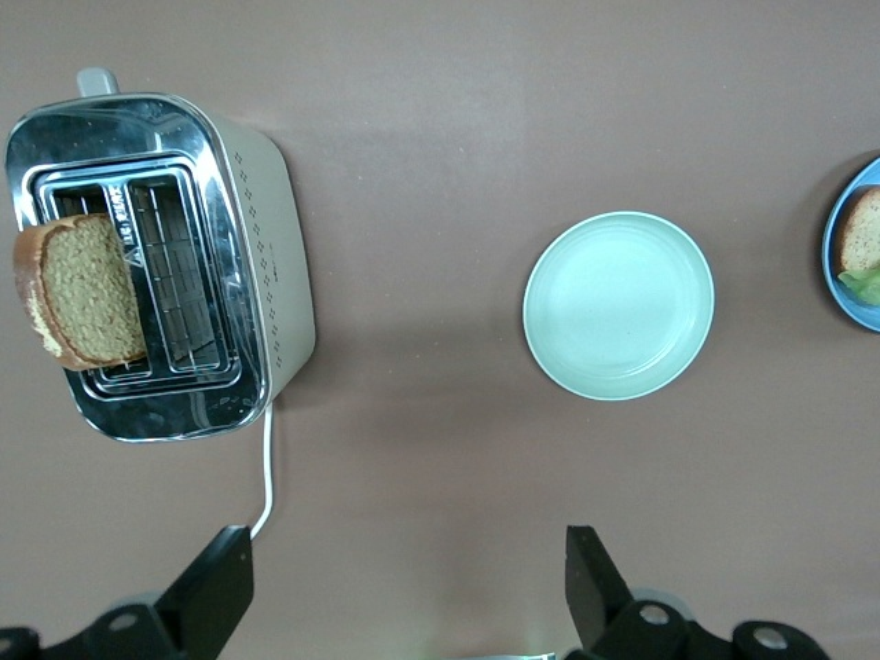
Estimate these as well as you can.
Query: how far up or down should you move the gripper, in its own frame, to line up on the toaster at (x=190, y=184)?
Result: up: 147 millimetres
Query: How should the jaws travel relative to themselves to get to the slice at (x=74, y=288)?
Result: left: 236 millimetres / up: 77 millimetres / forward: 195 millimetres
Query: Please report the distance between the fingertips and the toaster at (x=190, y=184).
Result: roughly 304 millimetres
